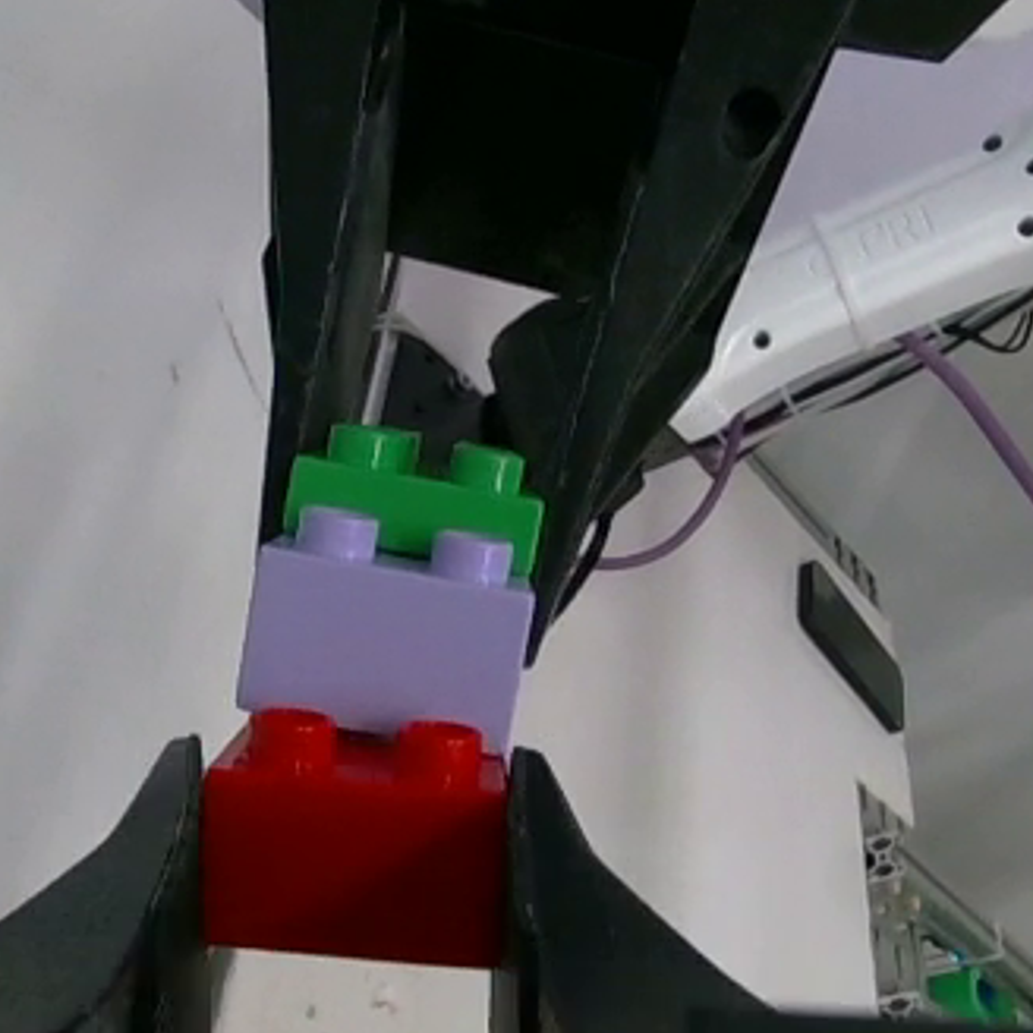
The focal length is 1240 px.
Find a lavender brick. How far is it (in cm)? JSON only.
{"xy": [379, 644], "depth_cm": 14.0}
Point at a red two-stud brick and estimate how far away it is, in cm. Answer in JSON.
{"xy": [357, 848], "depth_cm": 11.0}
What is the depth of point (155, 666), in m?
0.46
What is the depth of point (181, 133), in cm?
58.6
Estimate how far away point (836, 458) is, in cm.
104.8
